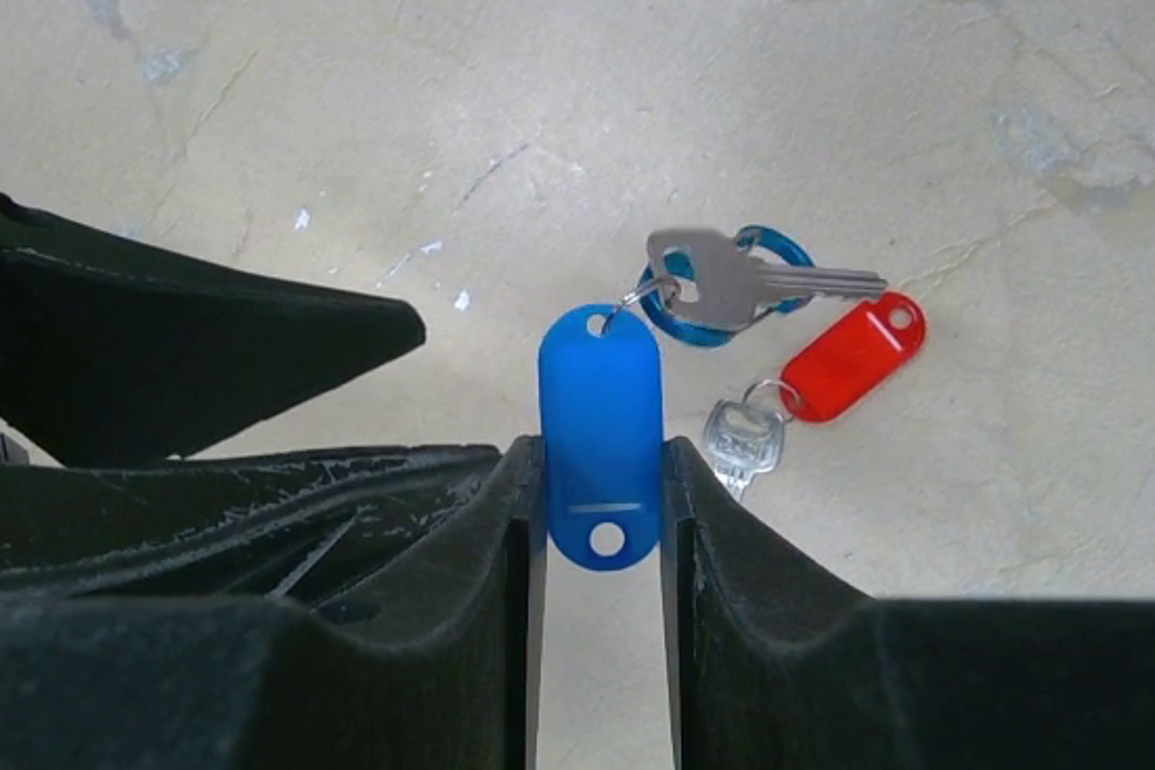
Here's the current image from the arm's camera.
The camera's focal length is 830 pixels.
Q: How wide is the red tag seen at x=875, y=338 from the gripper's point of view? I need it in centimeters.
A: I'd put it at 2.1 centimeters.
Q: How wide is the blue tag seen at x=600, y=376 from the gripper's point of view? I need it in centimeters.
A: I'd put it at 2.1 centimeters.
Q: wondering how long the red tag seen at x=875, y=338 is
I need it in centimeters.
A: About 4.9 centimeters, I think.
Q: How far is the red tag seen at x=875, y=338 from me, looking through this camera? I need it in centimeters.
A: Somewhere near 24.4 centimeters.
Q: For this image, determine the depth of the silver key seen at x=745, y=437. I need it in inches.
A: 10.3 inches, roughly.
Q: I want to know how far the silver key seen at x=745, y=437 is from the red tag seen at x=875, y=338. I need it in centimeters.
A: They're about 5.0 centimeters apart.
